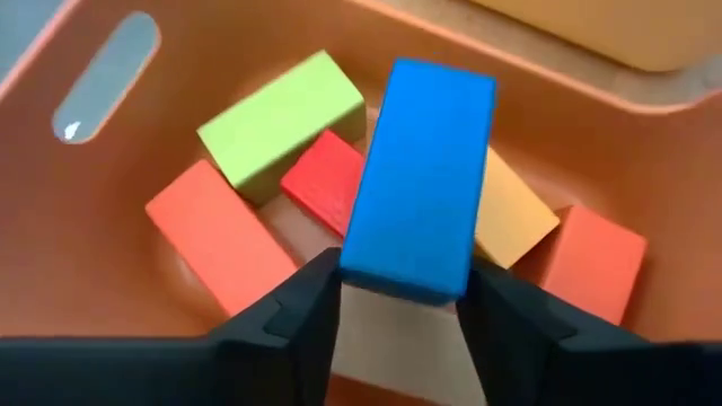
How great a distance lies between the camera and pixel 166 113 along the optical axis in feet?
0.44

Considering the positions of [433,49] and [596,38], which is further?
[596,38]

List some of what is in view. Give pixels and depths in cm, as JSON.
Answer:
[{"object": "blue bar", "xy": [420, 181], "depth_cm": 9.3}]

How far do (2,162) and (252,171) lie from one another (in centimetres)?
6.6

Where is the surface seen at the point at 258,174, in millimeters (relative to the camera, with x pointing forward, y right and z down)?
(137, -39, -12)

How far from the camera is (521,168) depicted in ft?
0.53

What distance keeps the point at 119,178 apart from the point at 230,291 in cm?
5.5

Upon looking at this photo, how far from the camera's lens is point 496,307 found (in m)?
0.08

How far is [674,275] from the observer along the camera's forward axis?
0.12 metres

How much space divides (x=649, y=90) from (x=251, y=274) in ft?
0.68

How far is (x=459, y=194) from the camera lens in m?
0.09

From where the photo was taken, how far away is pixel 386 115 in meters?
0.10

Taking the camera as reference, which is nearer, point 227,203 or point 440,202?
point 440,202

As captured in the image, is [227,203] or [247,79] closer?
[227,203]

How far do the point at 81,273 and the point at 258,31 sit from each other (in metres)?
0.11

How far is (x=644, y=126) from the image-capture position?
0.12m

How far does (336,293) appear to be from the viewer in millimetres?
93

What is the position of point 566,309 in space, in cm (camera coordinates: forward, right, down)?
(6.7, 3.8, 1.9)
